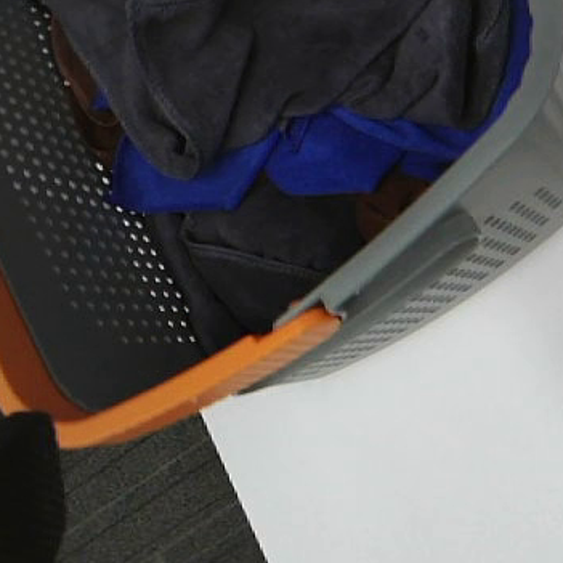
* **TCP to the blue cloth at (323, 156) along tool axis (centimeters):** 30.5
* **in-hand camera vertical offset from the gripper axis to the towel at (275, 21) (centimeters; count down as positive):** -4.1
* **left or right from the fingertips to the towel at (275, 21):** left
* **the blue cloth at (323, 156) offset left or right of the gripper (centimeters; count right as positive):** -1.8
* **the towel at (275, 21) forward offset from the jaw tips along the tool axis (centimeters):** 32.5
